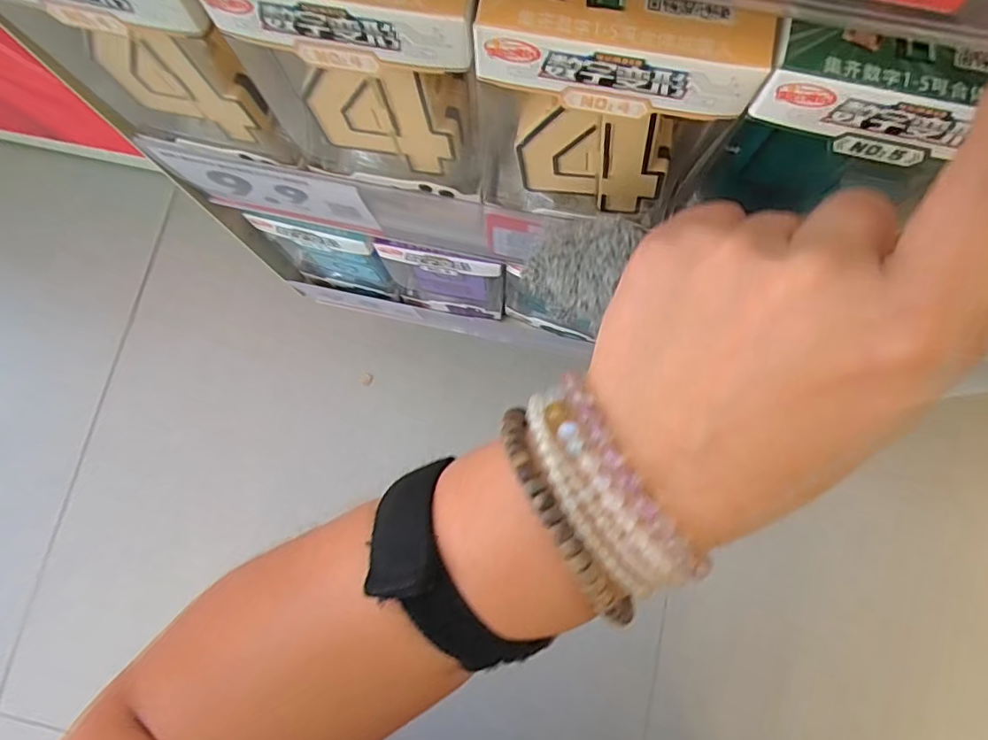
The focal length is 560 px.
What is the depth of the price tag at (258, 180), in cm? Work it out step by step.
Endpoints: (154, 161), (372, 214)
Physical size ≈ 10.9 cm
Size in pixels = √((372 - 154)² + (214 - 161)²) = 224 px
Distance from the camera = focal length × physical size / size in pixels = 560 × 10.9 / 224 = 27.2 cm
